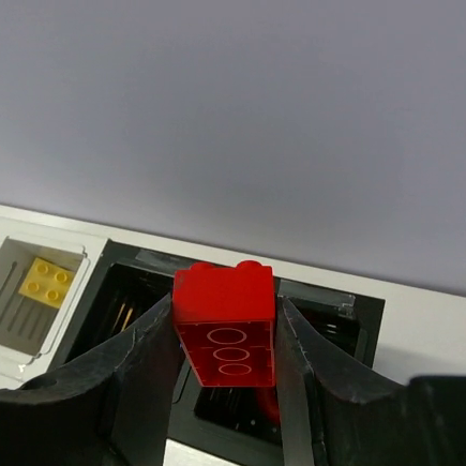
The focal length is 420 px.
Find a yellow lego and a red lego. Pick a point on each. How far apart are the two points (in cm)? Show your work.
Yellow lego: at (45, 284), depth ≈ 34.0 cm
Red lego: at (224, 305), depth ≈ 12.8 cm
Offset across the image ≈ 15.4 cm
Depth offset = 34.0 - 12.8 = 21.2 cm
Distance = √(offset across the image² + depth offset²) = √(15.4² + 21.2²) = 26.2 cm
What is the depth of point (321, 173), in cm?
27.8
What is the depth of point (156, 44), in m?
0.223
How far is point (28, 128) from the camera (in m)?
0.342
